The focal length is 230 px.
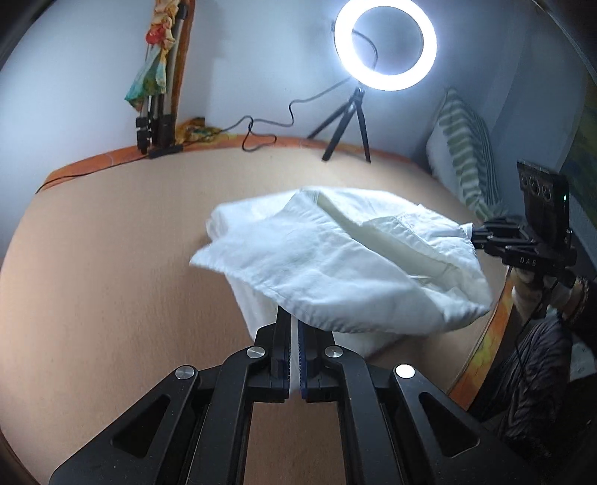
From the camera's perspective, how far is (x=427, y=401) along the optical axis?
0.05 metres

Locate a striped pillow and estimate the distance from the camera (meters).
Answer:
(466, 149), 0.653 meters

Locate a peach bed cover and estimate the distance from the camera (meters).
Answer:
(112, 261), 0.179 meters

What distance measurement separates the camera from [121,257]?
0.19m

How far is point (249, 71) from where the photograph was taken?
1.256 feet

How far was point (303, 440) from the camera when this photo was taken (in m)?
0.12

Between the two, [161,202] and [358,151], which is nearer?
[161,202]

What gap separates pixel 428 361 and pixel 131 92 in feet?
1.81

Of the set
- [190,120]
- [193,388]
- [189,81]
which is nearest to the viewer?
[193,388]

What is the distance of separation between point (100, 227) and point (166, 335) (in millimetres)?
173

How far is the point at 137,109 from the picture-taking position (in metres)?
0.28

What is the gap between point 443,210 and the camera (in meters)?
0.49

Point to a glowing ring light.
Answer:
(385,44)

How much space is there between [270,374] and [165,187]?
0.30 m

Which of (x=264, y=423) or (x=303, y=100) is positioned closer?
(x=264, y=423)

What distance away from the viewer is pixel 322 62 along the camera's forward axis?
0.42m

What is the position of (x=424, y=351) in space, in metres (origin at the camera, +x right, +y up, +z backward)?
(0.133, -0.107, -0.189)

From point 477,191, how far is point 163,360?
0.99 metres

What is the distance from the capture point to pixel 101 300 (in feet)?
0.48

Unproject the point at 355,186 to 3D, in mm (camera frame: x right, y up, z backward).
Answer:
(117, 114, -418)

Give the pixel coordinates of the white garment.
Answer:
[335,257]
